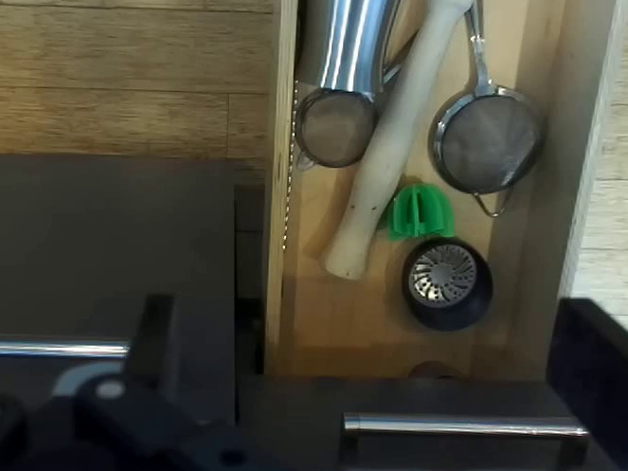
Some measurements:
Find the pale wooden stick and give the pixel.
Answer:
<402, 122>
Guess how far the spot at <189, 181> is from the lens.
Answer:
~108.0 cm
Is the spot at <66, 343> nearer than 60 cm to the camera or not?
Answer:
yes
